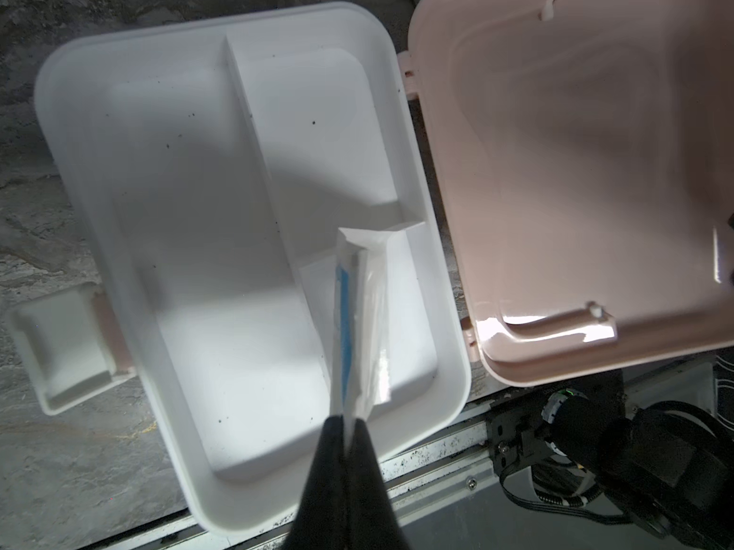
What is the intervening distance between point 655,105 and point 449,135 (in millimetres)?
120

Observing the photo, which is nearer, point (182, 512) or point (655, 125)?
point (655, 125)

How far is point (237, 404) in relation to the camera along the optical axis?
172 mm

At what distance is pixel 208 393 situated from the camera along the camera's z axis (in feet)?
0.54

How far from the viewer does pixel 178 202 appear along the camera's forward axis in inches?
5.93

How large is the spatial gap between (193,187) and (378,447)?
0.547 feet

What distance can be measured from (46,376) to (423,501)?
1.123 ft

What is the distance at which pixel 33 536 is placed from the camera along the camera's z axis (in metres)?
0.23

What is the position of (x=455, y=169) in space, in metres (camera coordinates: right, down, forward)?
(0.049, -0.056, 0.180)

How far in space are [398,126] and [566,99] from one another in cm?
10.2

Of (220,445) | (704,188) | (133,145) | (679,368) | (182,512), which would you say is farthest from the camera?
(679,368)

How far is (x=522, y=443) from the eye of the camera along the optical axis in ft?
1.22

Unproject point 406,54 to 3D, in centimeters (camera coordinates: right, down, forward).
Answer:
(2.0, -10.4, 15.7)

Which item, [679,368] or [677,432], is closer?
[677,432]

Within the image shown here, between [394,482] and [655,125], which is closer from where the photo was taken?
[655,125]

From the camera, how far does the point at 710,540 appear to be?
260 mm

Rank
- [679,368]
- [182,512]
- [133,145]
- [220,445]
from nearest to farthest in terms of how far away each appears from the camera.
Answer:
[133,145], [220,445], [182,512], [679,368]

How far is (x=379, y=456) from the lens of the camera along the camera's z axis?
0.611ft

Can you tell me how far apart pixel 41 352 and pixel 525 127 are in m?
0.26

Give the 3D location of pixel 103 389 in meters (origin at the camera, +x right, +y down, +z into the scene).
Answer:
(-0.115, 0.046, 0.134)

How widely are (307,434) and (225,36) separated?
7.62 inches

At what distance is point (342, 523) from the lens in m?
0.06

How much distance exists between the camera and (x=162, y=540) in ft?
0.88
